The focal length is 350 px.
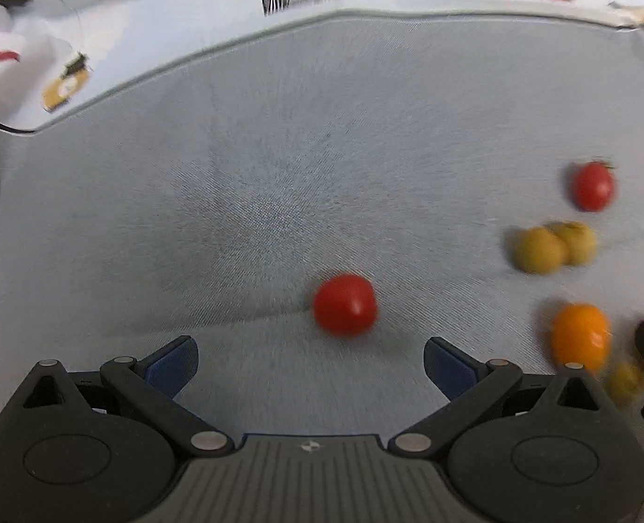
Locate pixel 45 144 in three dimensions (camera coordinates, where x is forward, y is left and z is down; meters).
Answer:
(0.217, 0.239, -0.101)

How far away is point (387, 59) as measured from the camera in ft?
0.657

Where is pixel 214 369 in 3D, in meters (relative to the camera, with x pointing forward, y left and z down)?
(0.166, 0.055, 0.055)

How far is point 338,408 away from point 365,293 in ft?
0.188

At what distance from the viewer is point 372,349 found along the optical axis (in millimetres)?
162

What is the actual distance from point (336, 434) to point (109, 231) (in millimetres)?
177

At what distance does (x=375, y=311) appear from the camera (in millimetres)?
162

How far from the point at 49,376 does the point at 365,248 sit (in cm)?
14.7

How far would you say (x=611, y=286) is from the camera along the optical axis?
154 mm

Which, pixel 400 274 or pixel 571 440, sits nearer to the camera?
pixel 571 440

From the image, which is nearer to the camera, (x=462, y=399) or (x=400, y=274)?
(x=462, y=399)

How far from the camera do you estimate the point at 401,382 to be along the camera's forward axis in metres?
0.157

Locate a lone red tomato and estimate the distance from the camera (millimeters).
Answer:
[344, 304], 158 millimeters

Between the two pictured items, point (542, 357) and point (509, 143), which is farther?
point (509, 143)

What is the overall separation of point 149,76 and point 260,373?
0.767 feet

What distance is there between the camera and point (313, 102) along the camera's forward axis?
0.197 metres

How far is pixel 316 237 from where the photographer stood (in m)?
0.178

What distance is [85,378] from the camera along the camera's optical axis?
81 millimetres
